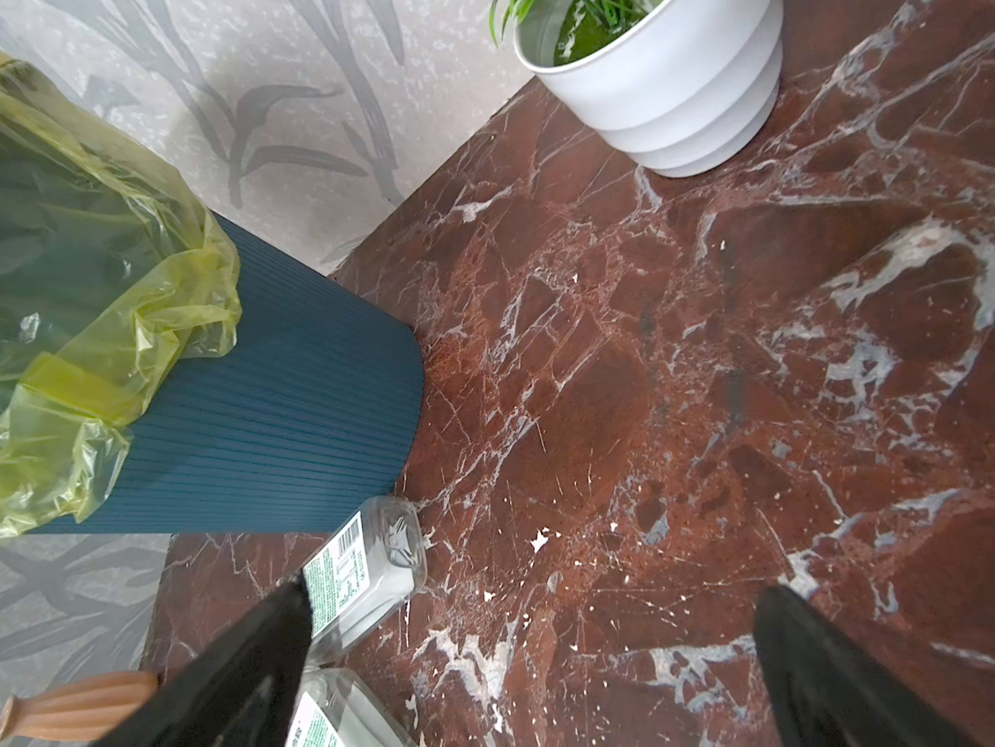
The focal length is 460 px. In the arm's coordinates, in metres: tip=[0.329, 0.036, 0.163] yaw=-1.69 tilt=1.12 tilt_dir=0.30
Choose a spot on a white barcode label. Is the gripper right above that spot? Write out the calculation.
White barcode label: at (336, 575)
Where the gripper would land: (753, 606)
Gap right in the picture: about -0.269 m
Gap up in the picture: about 0.020 m
Picture right, in the arm's axes = (cos(yaw), sin(yaw)) = (cos(-1.69), sin(-1.69)) = (-0.119, -0.993)
Picture up, in the arm's axes = (-sin(yaw), cos(yaw)) = (0.993, -0.119)
Move = gap right * picture right + gap up * picture up = -0.269 * (-0.119, -0.993) + 0.020 * (0.993, -0.119) = (0.052, 0.265) m
Goal = tip + move = (0.329, 0.036) + (0.052, 0.265) = (0.381, 0.301) m
Length of the move = sqrt(0.052^2 + 0.265^2) = 0.270 m
Lined up (within 0.02 m)? 0.270 >= 0.02, so no
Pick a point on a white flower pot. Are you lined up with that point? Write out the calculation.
White flower pot: at (676, 90)
Where the gripper would land: (753, 606)
Gap right in the picture: about 0.036 m (measured in the arm's xy plane; from this camera angle, the point appears left of the landing spot)
Gap up in the picture: about 0.203 m
Picture right, in the arm's axes = (cos(yaw), sin(yaw)) = (cos(-1.69), sin(-1.69)) = (-0.119, -0.993)
Picture up, in the arm's axes = (-sin(yaw), cos(yaw)) = (0.993, -0.119)
Move = gap right * picture right + gap up * picture up = 0.036 * (-0.119, -0.993) + 0.203 * (0.993, -0.119) = (0.197, -0.060) m
Goal = tip + move = (0.329, 0.036) + (0.197, -0.060) = (0.526, -0.024) m
Length of the move = sqrt(0.197^2 + (-0.060)^2) = 0.206 m
Lined up (within 0.02 m)? 0.206 >= 0.02, so no
